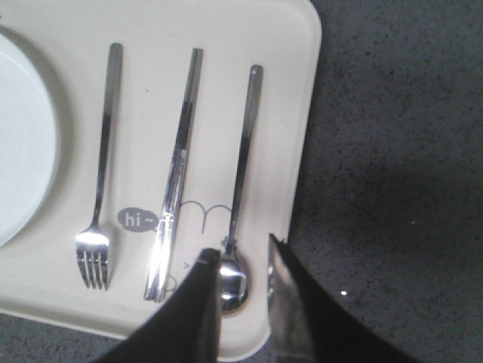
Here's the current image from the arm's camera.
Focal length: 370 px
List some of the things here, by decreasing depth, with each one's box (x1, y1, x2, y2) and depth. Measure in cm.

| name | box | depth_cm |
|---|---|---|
| white tray | [0, 0, 321, 361] | 29.0 |
| white plate | [0, 35, 57, 245] | 28.7 |
| metal fork | [75, 43, 123, 290] | 27.3 |
| metal spoon | [220, 65, 263, 313] | 27.0 |

